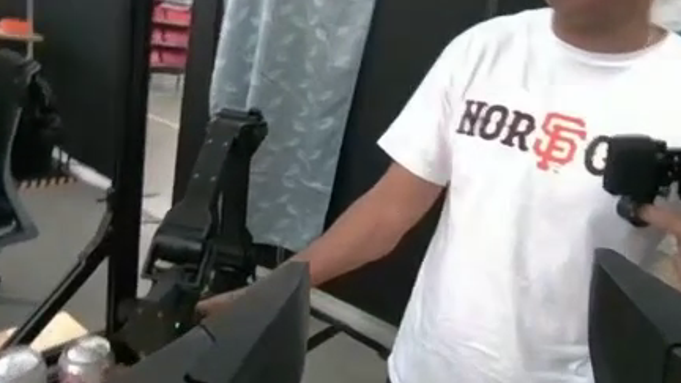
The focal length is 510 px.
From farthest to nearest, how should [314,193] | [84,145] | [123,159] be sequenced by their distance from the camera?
[84,145] → [314,193] → [123,159]

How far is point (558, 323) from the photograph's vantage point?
59.3 cm

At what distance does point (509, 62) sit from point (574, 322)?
319 millimetres

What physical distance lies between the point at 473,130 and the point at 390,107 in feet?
4.84

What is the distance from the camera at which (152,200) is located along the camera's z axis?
3.83 meters

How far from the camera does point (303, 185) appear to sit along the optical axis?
7.536ft

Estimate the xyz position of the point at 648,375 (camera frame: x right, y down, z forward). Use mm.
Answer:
(45, 27, 71)

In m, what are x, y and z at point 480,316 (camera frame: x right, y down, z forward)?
(0.178, 0.158, 0.639)

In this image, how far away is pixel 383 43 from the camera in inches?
81.30

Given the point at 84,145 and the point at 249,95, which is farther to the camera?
the point at 84,145

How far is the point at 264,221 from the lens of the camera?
94.04 inches

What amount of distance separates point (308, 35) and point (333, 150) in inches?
19.81

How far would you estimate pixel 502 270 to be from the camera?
616mm

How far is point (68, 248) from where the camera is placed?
2.76m

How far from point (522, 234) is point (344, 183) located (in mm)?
1689

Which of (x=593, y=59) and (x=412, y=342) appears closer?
(x=593, y=59)

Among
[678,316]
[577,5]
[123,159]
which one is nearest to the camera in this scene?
[678,316]

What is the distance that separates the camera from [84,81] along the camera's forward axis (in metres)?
3.46

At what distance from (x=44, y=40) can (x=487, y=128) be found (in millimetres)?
3681

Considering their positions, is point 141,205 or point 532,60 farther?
point 141,205

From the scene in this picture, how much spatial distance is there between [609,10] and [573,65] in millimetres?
67

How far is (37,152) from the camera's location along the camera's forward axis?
1.94 metres

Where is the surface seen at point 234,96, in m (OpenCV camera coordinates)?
(-0.492, -0.440, 2.405)
